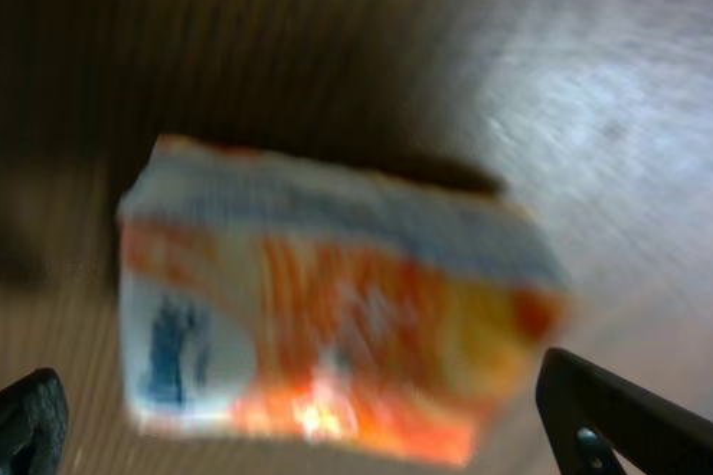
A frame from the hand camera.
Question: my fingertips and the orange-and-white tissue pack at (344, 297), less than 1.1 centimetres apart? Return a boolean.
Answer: false

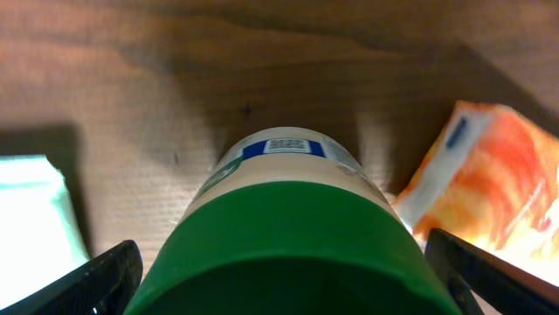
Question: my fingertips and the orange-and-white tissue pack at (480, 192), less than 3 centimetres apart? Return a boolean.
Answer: false

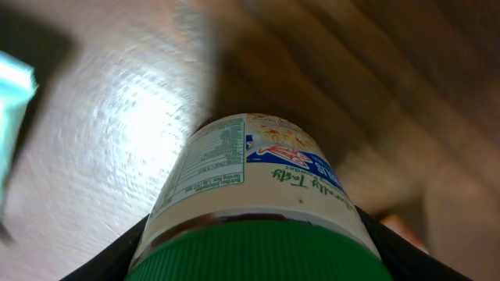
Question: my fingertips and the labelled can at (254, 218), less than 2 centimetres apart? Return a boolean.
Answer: false

